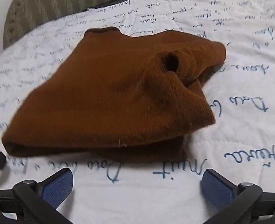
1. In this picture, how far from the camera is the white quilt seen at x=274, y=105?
I'd estimate 181 millimetres.
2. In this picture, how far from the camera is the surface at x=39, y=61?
I'd estimate 466 millimetres.
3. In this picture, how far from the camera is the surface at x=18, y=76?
I'd estimate 429 millimetres.
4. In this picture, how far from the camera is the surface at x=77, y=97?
I'd estimate 217 millimetres.
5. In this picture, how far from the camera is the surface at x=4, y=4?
I'd estimate 942 millimetres.
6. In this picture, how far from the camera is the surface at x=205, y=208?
I'd estimate 132 millimetres.
